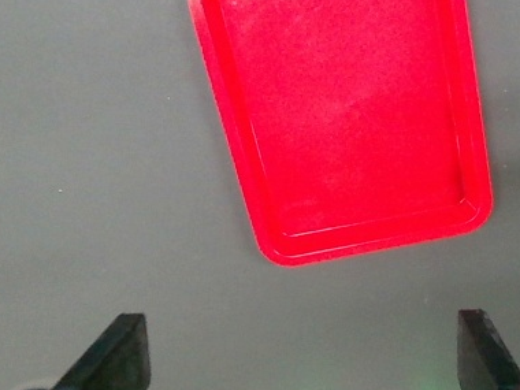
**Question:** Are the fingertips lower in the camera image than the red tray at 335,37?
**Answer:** Yes.

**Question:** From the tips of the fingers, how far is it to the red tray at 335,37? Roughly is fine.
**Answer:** 0.42 m.

